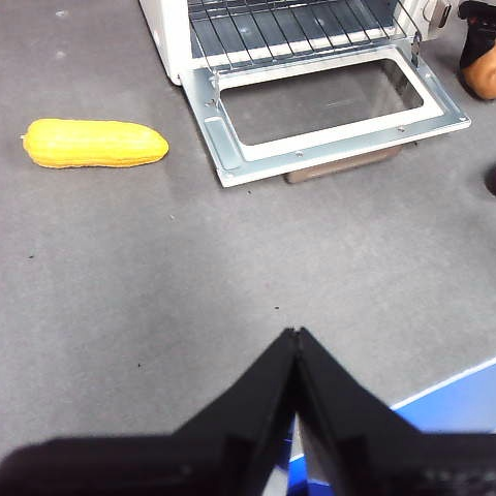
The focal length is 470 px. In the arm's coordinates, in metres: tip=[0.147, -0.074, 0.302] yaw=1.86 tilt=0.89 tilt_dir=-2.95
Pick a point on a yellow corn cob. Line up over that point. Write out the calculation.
Yellow corn cob: at (56, 144)
Going straight down, the gripper lands at: (253, 470)
Error right in the image ≈ -0.203 m
Error up in the image ≈ 0.284 m
Image right, in the arm's axes = (cos(yaw), sin(yaw)) = (cos(1.86), sin(1.86)) = (-0.285, 0.958)
Image up, in the arm's axes = (-sin(yaw), cos(yaw)) = (-0.958, -0.285)
Move = error right × image right + error up × image up = -0.203 × (-0.285, 0.958) + 0.284 × (-0.958, -0.285) = (-0.214, -0.275) m
Target = tip + move = (0.147, -0.074) + (-0.214, -0.275) = (-0.067, -0.349) m
Length of the move = √((-0.214)² + (-0.275)²) = 0.348 m
Lined up before the move (within 0.02 m)? 0.348 ≥ 0.02, so no
